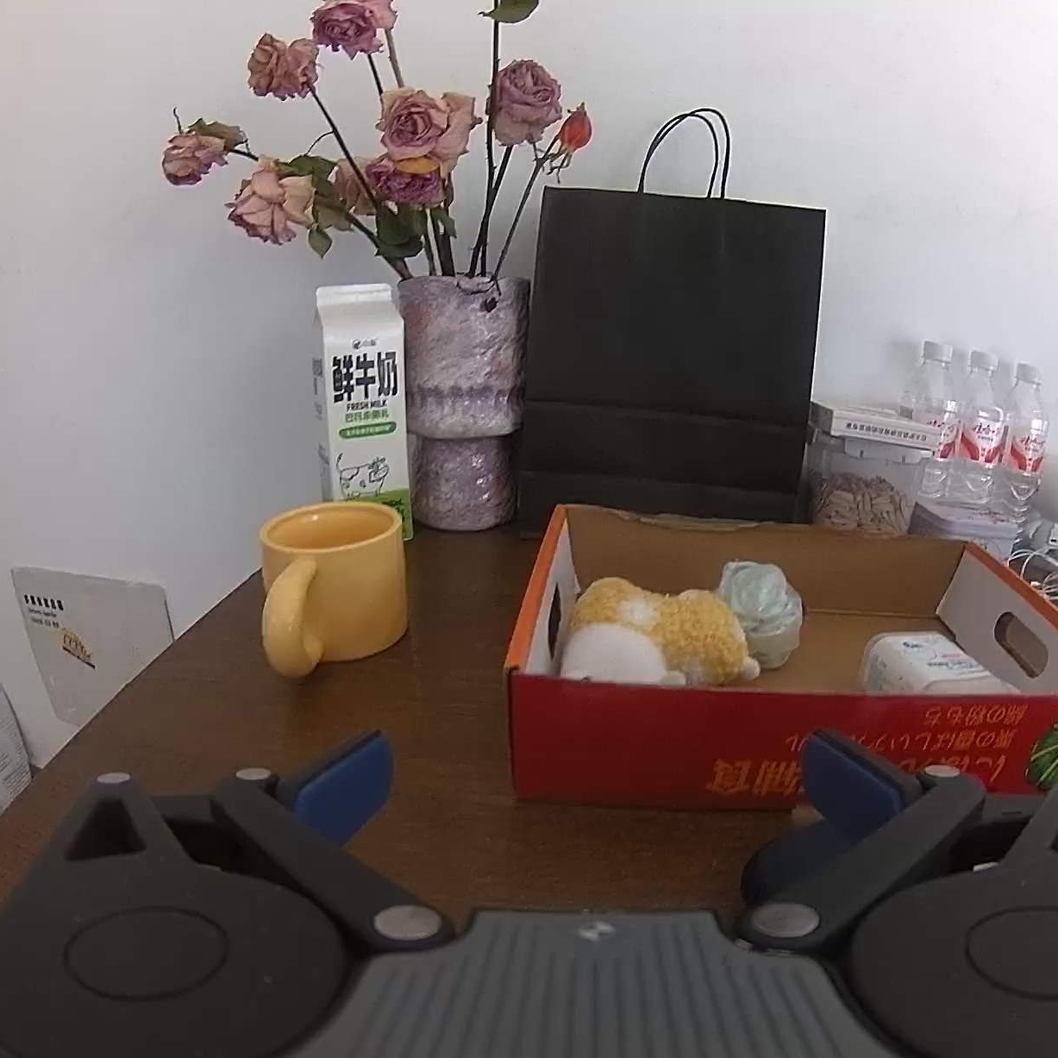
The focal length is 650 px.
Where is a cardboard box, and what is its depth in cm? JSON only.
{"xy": [585, 741], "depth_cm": 26.3}
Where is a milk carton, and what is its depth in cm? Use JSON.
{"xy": [359, 347], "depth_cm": 49.1}
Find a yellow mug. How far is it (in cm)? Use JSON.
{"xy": [331, 558], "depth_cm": 35.1}
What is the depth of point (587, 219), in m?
0.503
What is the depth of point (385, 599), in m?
0.388
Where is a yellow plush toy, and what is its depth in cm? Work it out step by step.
Location: (695, 632)
Opposite edges: (570, 618), (747, 645)
Apparent span = √((747 - 570)² + (645 - 618)²) = 179 px
Actual span ≈ 10.1 cm
Distance = focal length × actual span / apparent span = 650 × 10.1 / 179 = 36.7 cm
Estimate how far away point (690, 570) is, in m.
0.473
